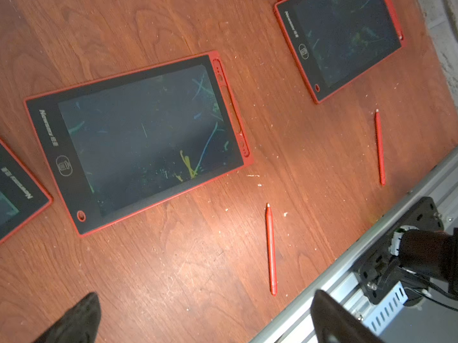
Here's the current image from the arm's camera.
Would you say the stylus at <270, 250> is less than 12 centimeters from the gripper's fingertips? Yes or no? no
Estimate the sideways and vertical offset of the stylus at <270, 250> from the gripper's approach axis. right: 8.5 centimeters, then down: 12.9 centimeters
